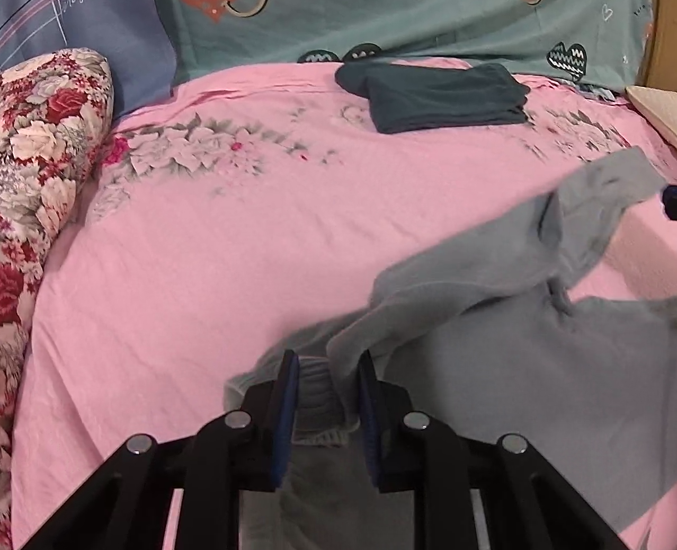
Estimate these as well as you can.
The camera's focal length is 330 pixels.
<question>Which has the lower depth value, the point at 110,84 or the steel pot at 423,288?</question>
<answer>steel pot not visible</answer>
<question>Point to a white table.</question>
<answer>not visible</answer>
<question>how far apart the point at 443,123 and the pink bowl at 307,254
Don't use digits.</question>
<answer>pink bowl not visible</answer>
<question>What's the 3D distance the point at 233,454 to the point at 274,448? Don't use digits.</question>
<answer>one centimetre</answer>
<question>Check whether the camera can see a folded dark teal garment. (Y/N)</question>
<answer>Y</answer>
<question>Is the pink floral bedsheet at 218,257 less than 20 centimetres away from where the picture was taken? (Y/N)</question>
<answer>N</answer>
